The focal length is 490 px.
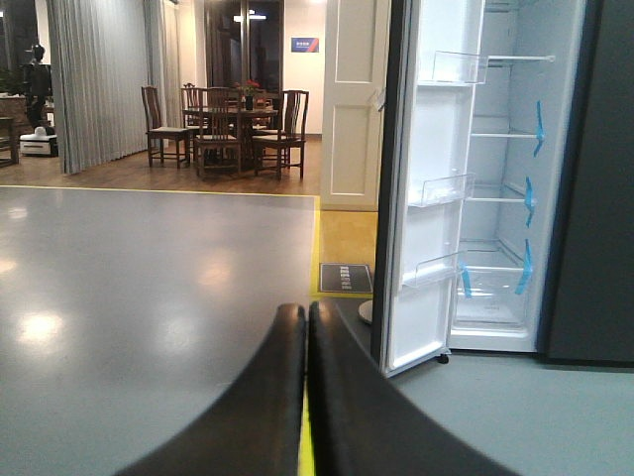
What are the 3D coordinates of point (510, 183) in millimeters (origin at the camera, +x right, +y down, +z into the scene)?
(909, -133, 2178)

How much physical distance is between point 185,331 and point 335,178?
2675 mm

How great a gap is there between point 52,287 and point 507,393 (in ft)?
6.69

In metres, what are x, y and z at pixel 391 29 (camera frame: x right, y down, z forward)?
(0.254, -0.541, 1.444)

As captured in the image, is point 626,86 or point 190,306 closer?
point 626,86

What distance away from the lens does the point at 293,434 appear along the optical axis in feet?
0.20

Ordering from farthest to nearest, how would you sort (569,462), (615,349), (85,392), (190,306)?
(190,306)
(615,349)
(85,392)
(569,462)

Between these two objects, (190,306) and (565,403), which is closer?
(565,403)

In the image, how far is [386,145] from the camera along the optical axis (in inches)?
59.78

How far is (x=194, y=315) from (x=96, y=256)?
101.5 centimetres

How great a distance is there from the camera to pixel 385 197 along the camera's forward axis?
60.95 inches

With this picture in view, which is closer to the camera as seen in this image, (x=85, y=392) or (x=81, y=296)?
(x=85, y=392)

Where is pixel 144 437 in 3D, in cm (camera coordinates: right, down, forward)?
(-45.2, 62.9, 138.7)

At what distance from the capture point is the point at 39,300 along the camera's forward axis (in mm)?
2217

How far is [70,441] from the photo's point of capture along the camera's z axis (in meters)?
1.37

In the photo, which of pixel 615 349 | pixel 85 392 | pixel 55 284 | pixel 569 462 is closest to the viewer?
pixel 569 462

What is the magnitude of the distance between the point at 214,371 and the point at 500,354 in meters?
1.12

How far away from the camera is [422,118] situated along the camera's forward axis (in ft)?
5.02

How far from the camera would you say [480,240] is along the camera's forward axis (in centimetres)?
232.6

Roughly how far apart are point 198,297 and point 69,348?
1.939 ft

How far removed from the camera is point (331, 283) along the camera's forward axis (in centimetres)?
253.8

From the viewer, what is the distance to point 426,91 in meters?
1.51

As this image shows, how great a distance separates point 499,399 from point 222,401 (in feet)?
6.00
